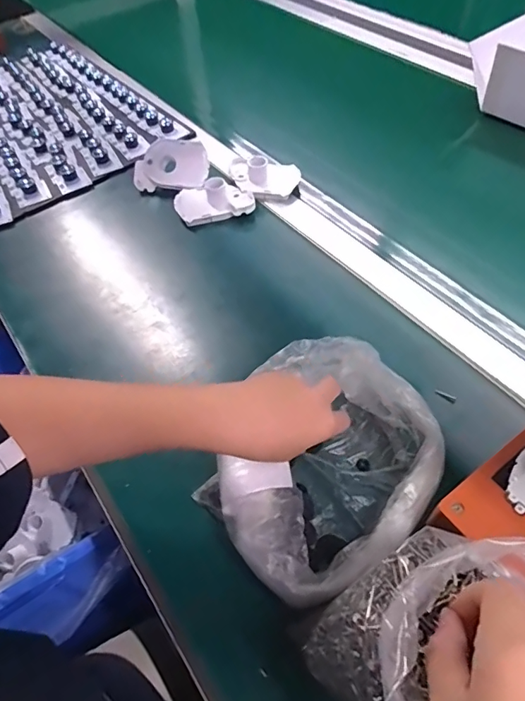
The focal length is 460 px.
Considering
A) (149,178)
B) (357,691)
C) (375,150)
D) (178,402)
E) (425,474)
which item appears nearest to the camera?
(357,691)

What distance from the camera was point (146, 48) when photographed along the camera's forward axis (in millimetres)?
1215

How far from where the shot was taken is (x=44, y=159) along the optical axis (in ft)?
2.279

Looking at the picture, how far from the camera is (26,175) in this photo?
0.670 m

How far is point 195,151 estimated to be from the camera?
2.104ft

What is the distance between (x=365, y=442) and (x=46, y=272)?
42.9 centimetres

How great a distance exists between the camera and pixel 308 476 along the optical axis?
391 millimetres

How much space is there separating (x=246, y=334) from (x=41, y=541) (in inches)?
19.38

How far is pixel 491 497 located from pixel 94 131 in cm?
73.4

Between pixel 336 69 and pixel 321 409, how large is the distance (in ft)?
3.570

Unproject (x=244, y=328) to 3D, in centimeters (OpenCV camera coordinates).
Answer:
(-2.0, -2.4, 50.7)

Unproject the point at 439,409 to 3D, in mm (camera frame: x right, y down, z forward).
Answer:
(161, 54, 420)

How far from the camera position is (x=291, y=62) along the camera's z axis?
1.201 metres

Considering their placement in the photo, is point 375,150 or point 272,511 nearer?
point 272,511

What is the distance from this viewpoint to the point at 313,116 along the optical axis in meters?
1.287

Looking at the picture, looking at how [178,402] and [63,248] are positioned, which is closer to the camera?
[178,402]

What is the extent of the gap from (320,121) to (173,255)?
0.933m

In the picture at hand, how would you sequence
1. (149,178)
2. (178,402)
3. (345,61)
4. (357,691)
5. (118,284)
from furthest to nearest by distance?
1. (345,61)
2. (149,178)
3. (118,284)
4. (178,402)
5. (357,691)

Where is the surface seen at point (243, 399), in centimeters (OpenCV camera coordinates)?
(-1.3, 3.4, 31.9)

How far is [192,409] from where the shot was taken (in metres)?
0.315

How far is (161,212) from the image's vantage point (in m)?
0.619

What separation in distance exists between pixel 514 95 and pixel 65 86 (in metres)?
0.723

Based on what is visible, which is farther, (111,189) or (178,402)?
(111,189)
